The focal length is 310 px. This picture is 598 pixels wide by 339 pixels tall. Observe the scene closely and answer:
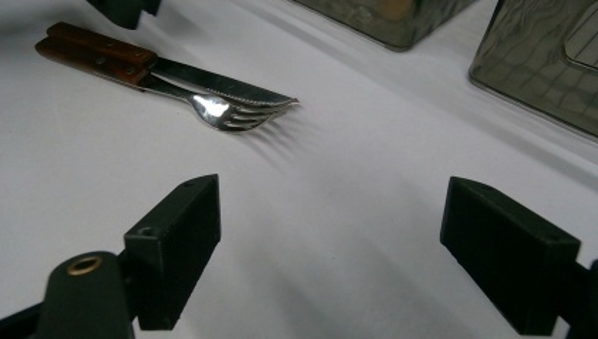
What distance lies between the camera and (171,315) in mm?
60

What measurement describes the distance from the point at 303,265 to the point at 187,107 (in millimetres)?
118

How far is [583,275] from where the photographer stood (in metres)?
0.062

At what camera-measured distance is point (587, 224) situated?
127 mm

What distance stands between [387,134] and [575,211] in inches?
3.38

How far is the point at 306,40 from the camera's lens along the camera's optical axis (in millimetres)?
215

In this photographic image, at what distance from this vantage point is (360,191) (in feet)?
0.464

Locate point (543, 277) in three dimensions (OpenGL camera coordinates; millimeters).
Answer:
(51, -22, -64)

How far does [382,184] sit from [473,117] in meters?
0.069

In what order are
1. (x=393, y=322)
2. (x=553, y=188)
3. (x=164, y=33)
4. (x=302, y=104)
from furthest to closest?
(x=164, y=33) > (x=302, y=104) > (x=553, y=188) > (x=393, y=322)

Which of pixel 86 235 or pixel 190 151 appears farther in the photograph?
pixel 190 151

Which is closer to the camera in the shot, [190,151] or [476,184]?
[476,184]

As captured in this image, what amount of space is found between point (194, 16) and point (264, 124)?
140 mm

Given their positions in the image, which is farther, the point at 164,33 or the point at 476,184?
the point at 164,33

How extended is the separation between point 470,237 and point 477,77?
0.128 m

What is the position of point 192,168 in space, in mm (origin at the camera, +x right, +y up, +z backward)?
(-53, 0, -156)

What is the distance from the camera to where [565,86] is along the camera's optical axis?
146 millimetres

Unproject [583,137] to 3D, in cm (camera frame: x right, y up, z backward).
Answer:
(14.2, 1.6, -15.3)

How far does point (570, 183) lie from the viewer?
139 millimetres

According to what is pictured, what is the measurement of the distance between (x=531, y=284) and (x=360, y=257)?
6.4 cm

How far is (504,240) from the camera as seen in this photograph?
7.3cm

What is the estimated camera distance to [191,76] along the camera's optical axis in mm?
193

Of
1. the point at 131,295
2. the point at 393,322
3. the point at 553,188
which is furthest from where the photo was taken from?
the point at 553,188
